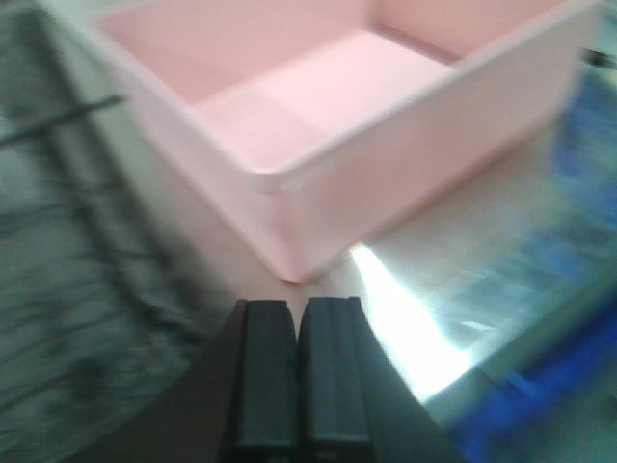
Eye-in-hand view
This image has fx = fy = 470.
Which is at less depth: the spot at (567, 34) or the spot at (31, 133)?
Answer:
the spot at (567, 34)
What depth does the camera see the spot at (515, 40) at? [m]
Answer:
0.283 meters
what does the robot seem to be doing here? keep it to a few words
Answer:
moving near a pink bin
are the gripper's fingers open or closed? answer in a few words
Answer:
closed, or very nearly
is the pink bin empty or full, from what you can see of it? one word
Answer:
empty
